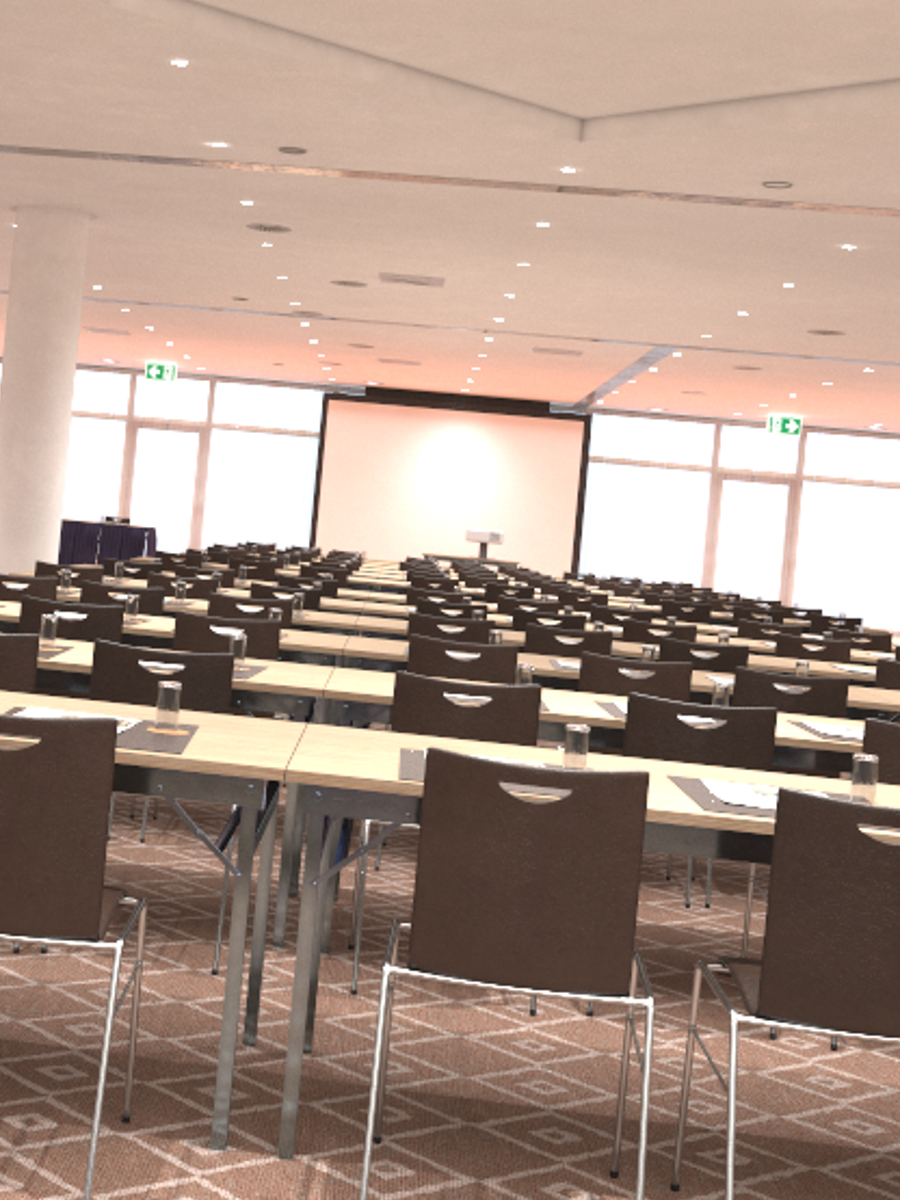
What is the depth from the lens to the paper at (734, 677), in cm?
822.9
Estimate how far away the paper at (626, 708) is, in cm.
633.6
